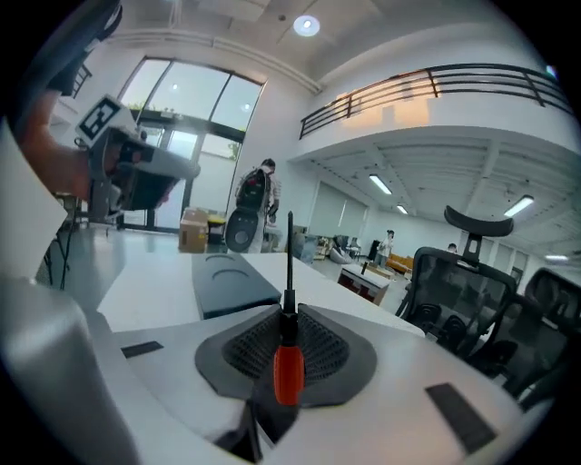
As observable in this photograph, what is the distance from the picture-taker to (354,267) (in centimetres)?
180.7

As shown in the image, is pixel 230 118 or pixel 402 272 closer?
pixel 230 118

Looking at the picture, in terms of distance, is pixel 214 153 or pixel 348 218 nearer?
pixel 214 153

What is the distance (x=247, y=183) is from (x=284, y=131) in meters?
2.636

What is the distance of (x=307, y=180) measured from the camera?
3785 millimetres

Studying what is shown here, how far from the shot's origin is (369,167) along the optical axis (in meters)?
2.853

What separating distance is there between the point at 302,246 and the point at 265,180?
259.6 cm

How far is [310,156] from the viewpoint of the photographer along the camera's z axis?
2.850 meters

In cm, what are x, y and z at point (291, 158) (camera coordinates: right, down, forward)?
(3.4, -190.2, 316.7)

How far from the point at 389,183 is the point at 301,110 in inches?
124.93

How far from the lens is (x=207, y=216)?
8.514 feet

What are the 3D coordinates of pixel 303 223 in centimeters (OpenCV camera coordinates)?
(40.5, -32.2, 417.8)

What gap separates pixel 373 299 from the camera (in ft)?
4.485

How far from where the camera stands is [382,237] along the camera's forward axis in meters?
5.678

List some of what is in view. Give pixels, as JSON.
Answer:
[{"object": "screwdriver", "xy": [287, 364]}]

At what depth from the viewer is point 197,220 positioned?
2.435 metres

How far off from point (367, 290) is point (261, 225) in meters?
1.477

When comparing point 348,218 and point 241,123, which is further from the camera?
point 348,218
